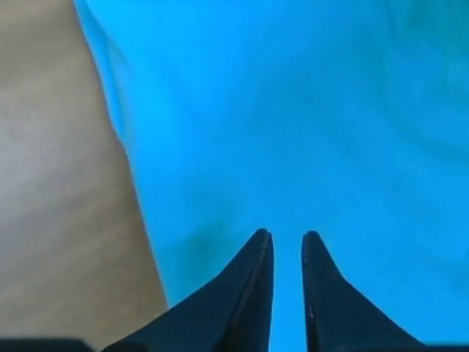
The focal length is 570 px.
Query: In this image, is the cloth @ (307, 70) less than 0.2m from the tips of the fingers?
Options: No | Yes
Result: Yes
